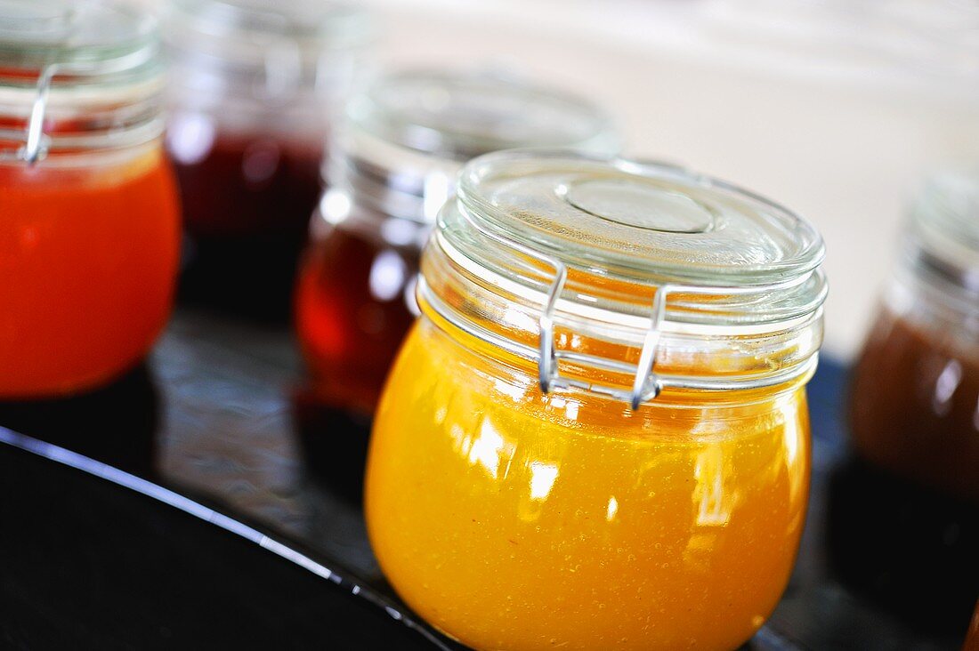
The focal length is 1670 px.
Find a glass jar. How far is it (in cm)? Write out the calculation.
Position in the image: (600, 410)
Edge pixels: (534, 645), (667, 167)
Apparent span = √((667 - 534)² + (645 - 167)²) = 496 px
True span ≈ 10.5 cm
Distance = focal length × true span / apparent span = 1670 × 10.5 / 496 = 35.4 cm
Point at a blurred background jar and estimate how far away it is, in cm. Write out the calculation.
Position in the image: (399, 223)
Edge pixels: (307, 455), (489, 74)
Apparent span = √((489 - 307)² + (455 - 74)²) = 422 px
True span ≈ 11.7 cm
Distance = focal length × true span / apparent span = 1670 × 11.7 / 422 = 46.3 cm
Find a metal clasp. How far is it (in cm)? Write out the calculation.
Position in the image: (647, 353)
Edge pixels: (539, 326), (655, 363)
Apparent span = √((655 - 539)² + (363 - 326)²) = 122 px
True span ≈ 2.4 cm
Distance = focal length × true span / apparent span = 1670 × 2.4 / 122 = 32.9 cm
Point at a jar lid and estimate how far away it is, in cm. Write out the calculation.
Position in the image: (627, 273)
Edge pixels: (433, 238), (819, 309)
Apparent span = √((819 - 433)² + (309 - 238)²) = 392 px
True span ≈ 8.2 cm
Distance = focal length × true span / apparent span = 1670 × 8.2 / 392 = 34.9 cm
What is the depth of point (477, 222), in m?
0.35
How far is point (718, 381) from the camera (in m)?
0.35
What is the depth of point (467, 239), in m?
0.36
